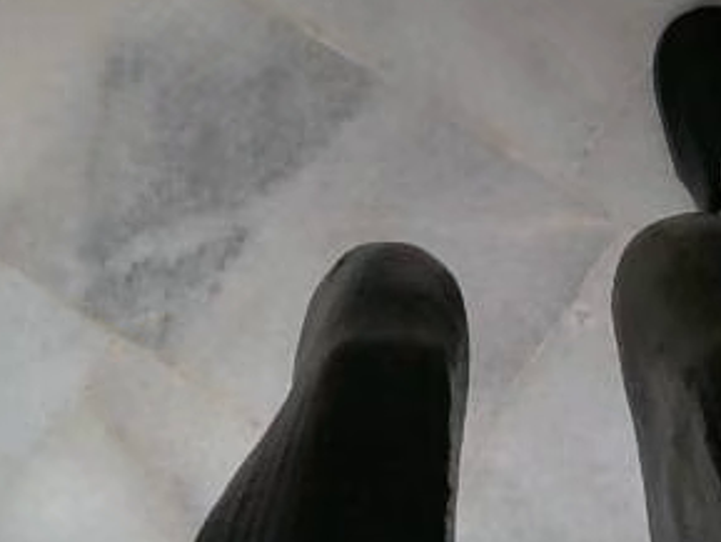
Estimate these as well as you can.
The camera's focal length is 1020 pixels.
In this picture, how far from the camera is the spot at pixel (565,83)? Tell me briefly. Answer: 611 mm or so.
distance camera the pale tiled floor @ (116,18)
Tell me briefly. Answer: Roughly 682 mm.
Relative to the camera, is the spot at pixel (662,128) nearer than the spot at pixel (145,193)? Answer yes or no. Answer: Yes.
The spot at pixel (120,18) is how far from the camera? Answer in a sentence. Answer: It's roughly 681 mm from the lens.
